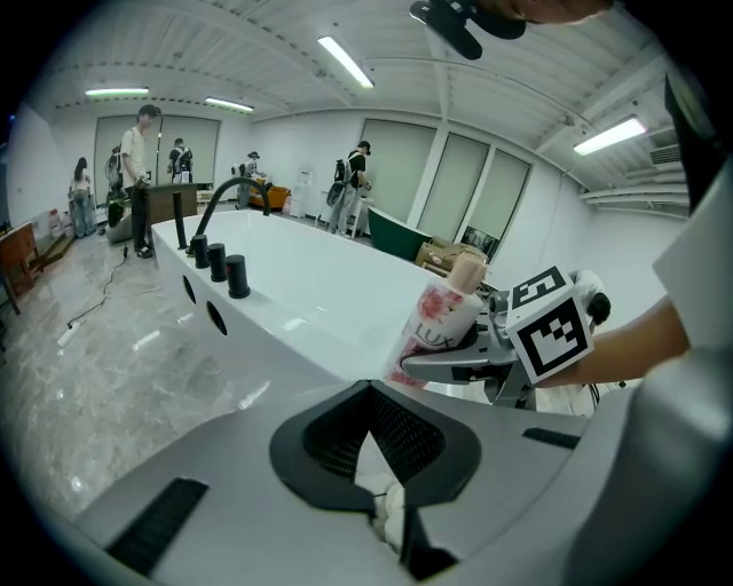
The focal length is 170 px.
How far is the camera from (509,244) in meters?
2.72

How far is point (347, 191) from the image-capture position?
2.82m

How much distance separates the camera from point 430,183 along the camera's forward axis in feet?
9.54

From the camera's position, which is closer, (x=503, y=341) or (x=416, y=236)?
(x=503, y=341)

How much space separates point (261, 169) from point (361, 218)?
144.11 inches

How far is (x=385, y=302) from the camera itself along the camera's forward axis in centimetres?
96.3

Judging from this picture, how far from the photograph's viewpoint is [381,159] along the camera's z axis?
9.991 feet

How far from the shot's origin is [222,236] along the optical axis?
929 mm

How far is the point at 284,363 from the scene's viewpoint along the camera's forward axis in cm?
29.4

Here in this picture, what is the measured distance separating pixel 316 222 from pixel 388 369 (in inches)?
154.83

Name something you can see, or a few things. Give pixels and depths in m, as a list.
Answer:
- bottle [441, 326]: 0.165 m
- white tub [304, 300]: 1.087 m

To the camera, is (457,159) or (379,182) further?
(379,182)

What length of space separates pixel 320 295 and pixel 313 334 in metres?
0.80

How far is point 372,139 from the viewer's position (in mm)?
2908

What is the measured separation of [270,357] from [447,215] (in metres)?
3.72

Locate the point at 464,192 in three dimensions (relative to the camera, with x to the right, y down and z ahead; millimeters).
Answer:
(1862, -1948, 2793)

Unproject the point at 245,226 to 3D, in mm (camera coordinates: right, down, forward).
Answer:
(-885, -499, 1067)

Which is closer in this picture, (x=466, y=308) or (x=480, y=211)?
(x=466, y=308)
